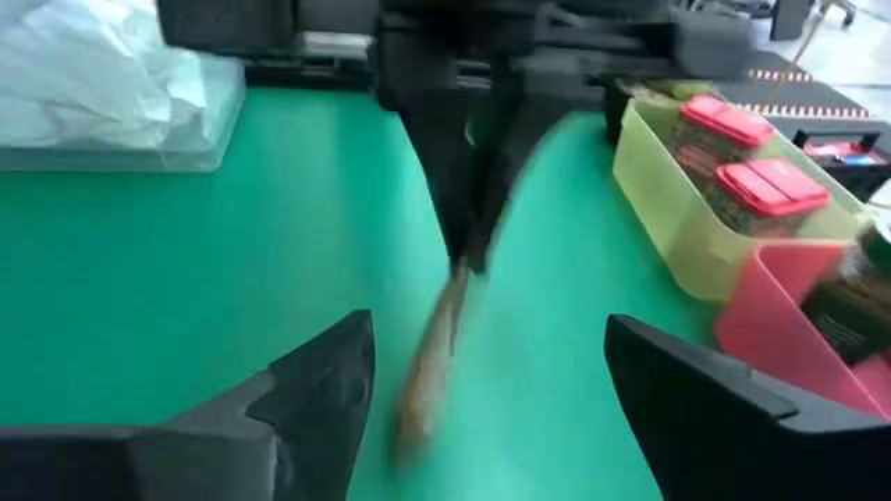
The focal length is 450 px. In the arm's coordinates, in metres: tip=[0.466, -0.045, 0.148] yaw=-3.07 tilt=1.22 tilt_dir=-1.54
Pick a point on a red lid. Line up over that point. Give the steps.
Red lid: pixel (766, 183)
Where the gripper would land: below the picture
Gap right in the picture ≈ 0.199 m
Gap up in the picture ≈ 0.180 m
Picture right, in the arm's axes = (cos(yaw), sin(yaw)) = (cos(-3.07), sin(-3.07)) = (-0.997, -0.072)
Picture up, in the arm's axes = (-sin(yaw), cos(yaw)) = (0.072, -0.997)
Move = gap right · picture right + gap up · picture up = 0.199 · (-0.997, -0.072) + 0.180 · (0.072, -0.997) = (-0.185, -0.194) m
New position = tip + move = (0.466, -0.045) + (-0.185, -0.194) = (0.281, -0.239) m
Distance to move = √((-0.185)² + (-0.194)²) = 0.268 m
Lined up before the move (within 0.02 m)? 0.268 ≥ 0.02, so no
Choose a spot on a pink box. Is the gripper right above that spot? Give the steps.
Pink box: pixel (766, 333)
Where the gripper would land: below the picture
Gap right in the picture ≈ 0.182 m
Gap up in the picture ≈ 0.096 m
Picture right, in the arm's axes = (cos(yaw), sin(yaw)) = (cos(-3.07), sin(-3.07)) = (-0.997, -0.072)
Picture up, in the arm's axes = (-sin(yaw), cos(yaw)) = (0.072, -0.997)
Move = gap right · picture right + gap up · picture up = 0.182 · (-0.997, -0.072) + 0.096 · (0.072, -0.997) = (-0.175, -0.109) m
New position = tip + move = (0.466, -0.045) + (-0.175, -0.109) = (0.291, -0.154) m
Distance to move = √((-0.175)² + (-0.109)²) = 0.206 m
Lined up (within 0.02 m)? 0.206 ≥ 0.02, so no
